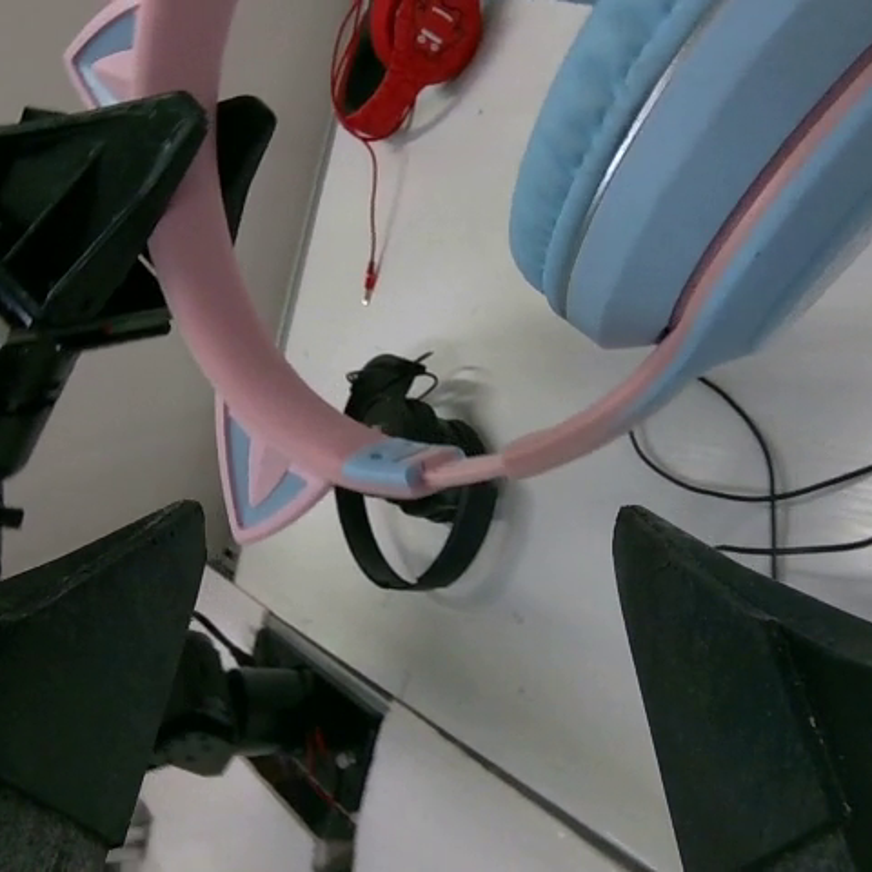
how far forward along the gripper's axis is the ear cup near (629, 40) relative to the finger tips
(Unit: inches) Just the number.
1.3

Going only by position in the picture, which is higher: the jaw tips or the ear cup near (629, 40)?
the ear cup near (629, 40)

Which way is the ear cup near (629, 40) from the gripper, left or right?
right

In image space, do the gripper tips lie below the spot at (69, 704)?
no

